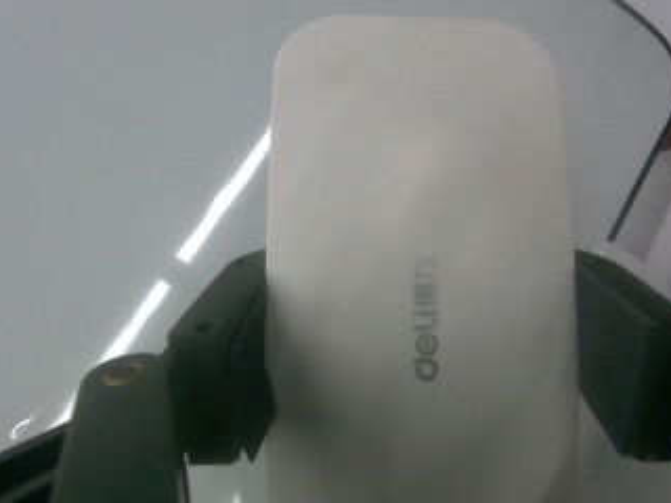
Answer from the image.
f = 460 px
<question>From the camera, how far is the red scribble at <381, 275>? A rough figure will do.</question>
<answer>No red scribble in view, so I can't say.</answer>
